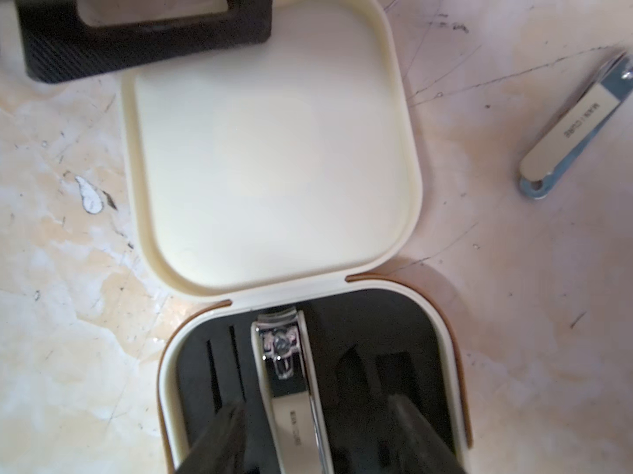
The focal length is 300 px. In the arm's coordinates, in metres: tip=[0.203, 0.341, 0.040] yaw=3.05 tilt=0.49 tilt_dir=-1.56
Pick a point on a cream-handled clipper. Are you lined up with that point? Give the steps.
Cream-handled clipper: at (290, 371)
Where the gripper would land: (314, 402)
Error right in the image ≈ -0.009 m
Error up in the image ≈ 0.010 m
Image right, in the arm's axes = (cos(yaw), sin(yaw)) = (cos(3.05), sin(3.05)) = (-0.996, 0.091)
Image up, in the arm's axes = (-sin(yaw), cos(yaw)) = (-0.091, -0.996)
Move = error right * image right + error up * image up = -0.009 * (-0.996, 0.091) + 0.010 * (-0.091, -0.996) = (0.008, -0.011) m
Target = tip + move = (0.203, 0.341) + (0.008, -0.011) = (0.211, 0.330) m
Length of the move = sqrt(0.008^2 + (-0.011)^2) = 0.014 m
Lined up (within 0.02 m)? 0.014 < 0.02, so yes
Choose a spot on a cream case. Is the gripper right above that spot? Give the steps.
Cream case: at (277, 158)
Where the gripper would land: (314, 402)
Error right in the image ≈ -0.016 m
Error up in the image ≈ 0.089 m
Image right, in the arm's axes = (cos(yaw), sin(yaw)) = (cos(3.05), sin(3.05)) = (-0.996, 0.091)
Image up, in the arm's axes = (-sin(yaw), cos(yaw)) = (-0.091, -0.996)
Move = error right * image right + error up * image up = -0.016 * (-0.996, 0.091) + 0.089 * (-0.091, -0.996) = (0.008, -0.090) m
Target = tip + move = (0.203, 0.341) + (0.008, -0.090) = (0.211, 0.251) m
Length of the move = sqrt(0.008^2 + (-0.090)^2) = 0.090 m
Lined up (within 0.02 m)? 0.090 >= 0.02, so no
